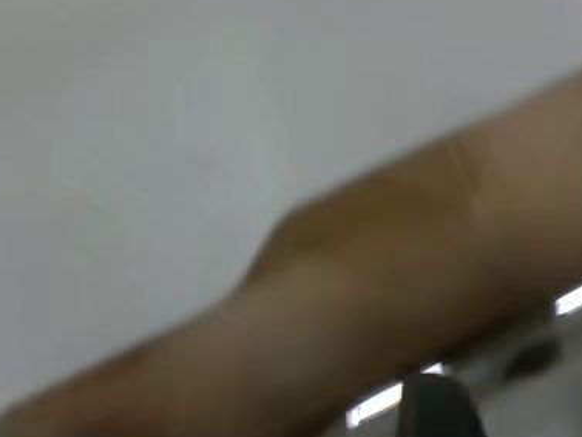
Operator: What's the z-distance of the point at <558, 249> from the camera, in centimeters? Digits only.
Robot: 139.4
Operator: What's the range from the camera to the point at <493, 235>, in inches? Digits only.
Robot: 54.3
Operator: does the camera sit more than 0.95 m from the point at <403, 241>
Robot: Yes.
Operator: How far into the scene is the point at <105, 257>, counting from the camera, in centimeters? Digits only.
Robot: 42.9
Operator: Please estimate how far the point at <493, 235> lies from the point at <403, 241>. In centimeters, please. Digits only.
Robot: 13.3
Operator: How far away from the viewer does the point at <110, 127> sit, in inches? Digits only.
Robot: 17.1
